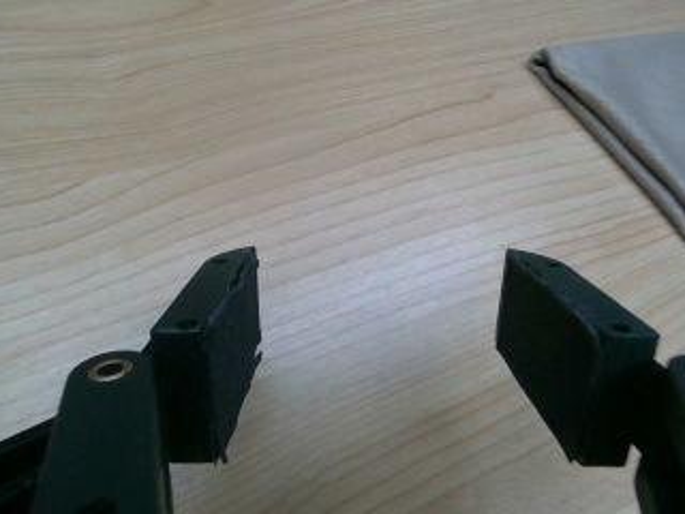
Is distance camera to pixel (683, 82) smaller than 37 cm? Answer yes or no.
yes

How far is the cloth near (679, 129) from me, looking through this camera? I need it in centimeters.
The cloth near (679, 129) sits about 19.5 cm away.

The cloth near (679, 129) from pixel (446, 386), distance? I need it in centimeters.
About 16.2 cm apart.

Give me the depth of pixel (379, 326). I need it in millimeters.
127 mm.

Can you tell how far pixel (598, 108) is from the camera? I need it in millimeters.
Approximately 191 mm.

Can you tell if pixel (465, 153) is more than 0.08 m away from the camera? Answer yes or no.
yes

